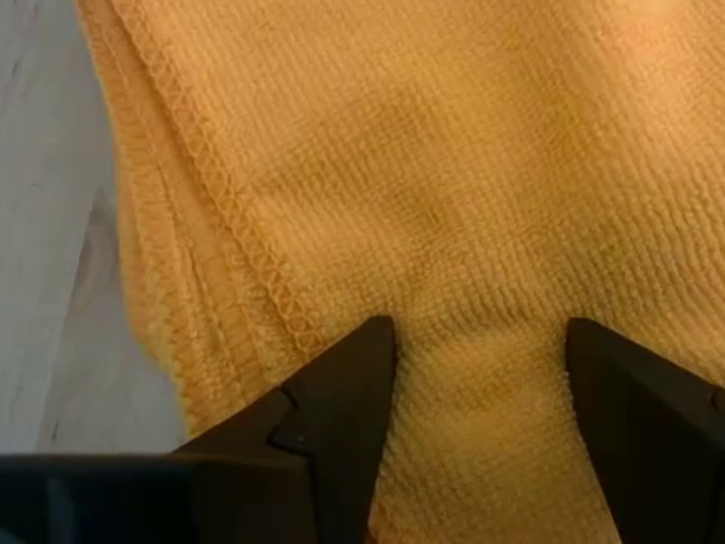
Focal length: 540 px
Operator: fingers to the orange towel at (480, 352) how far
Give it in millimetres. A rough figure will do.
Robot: ~9mm.
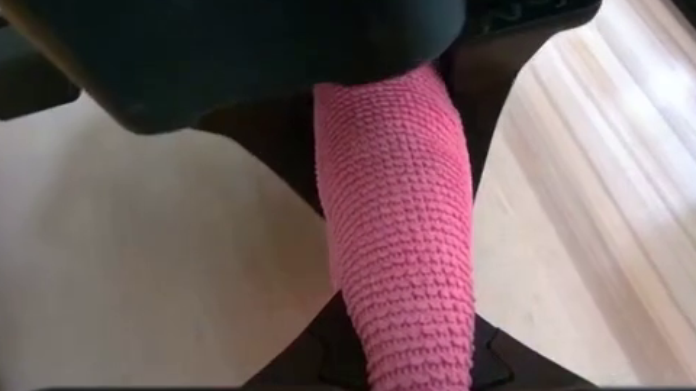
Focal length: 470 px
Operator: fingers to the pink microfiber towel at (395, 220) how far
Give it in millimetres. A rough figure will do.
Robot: ~34mm.
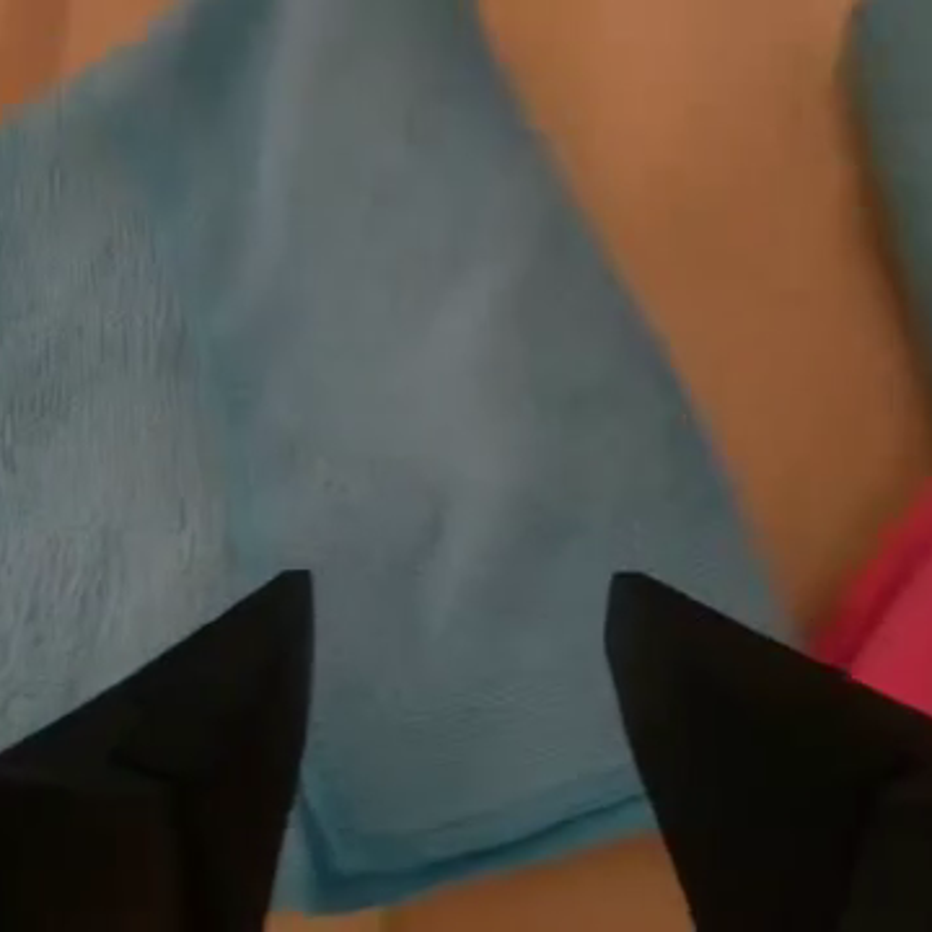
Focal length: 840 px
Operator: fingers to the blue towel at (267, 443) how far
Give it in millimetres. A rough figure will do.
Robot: ~93mm.
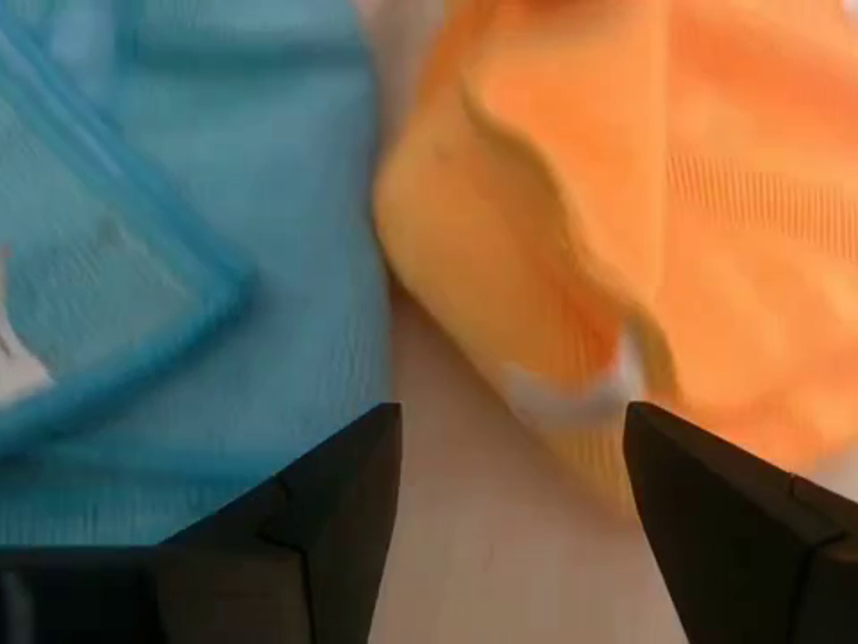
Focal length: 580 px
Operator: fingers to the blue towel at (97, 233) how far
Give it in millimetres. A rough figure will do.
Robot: ~100mm.
